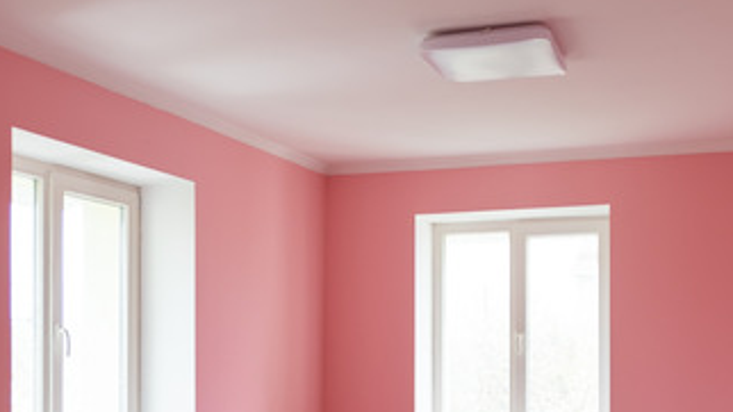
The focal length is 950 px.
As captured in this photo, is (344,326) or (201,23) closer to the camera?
(201,23)

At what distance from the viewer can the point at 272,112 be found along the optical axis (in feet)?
14.8

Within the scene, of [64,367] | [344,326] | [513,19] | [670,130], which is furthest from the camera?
[344,326]

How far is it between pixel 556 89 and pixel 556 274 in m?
1.81

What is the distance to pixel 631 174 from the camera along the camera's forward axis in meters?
5.19

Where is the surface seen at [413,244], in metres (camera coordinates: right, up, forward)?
(0.28, -0.23, 5.62)

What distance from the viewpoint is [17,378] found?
12.3 feet

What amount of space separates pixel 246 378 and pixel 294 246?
35.8 inches

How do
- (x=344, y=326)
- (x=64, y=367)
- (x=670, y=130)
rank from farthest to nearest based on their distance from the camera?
(x=344, y=326) → (x=670, y=130) → (x=64, y=367)

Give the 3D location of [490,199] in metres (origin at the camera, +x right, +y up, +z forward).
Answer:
(0.72, 0.03, 5.49)

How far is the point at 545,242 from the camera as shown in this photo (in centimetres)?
560

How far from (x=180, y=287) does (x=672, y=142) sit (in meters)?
2.66

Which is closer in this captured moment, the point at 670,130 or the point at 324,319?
the point at 670,130

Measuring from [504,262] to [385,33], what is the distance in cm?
267

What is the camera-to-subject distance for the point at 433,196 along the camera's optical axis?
5.62m

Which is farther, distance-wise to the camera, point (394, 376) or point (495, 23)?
point (394, 376)

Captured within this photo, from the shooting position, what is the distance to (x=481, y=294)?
5.74 meters

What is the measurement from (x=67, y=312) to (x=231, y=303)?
2.94 ft

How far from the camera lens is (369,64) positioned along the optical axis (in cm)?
370

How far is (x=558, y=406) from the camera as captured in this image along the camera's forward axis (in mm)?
5473

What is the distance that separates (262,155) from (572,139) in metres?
1.64

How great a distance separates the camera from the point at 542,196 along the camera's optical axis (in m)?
5.38

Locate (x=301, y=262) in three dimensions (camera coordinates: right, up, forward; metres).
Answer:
(-0.37, -0.34, 5.54)
